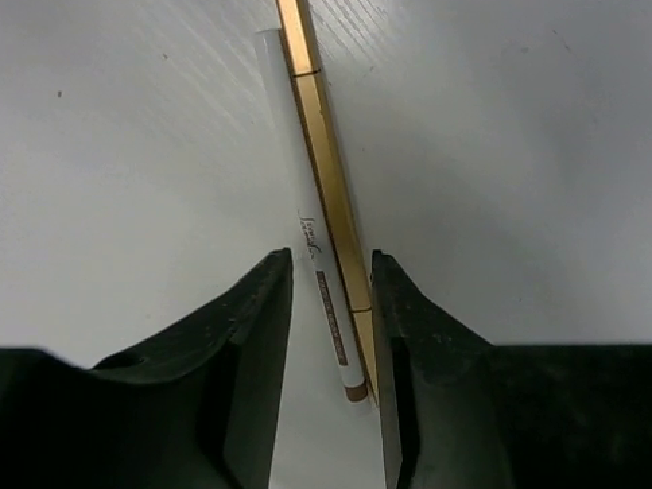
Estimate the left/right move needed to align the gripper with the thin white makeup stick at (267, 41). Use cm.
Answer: Estimate: 1.7 cm to the left.
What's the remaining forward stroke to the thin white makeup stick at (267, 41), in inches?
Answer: I'd say 1.6 in.
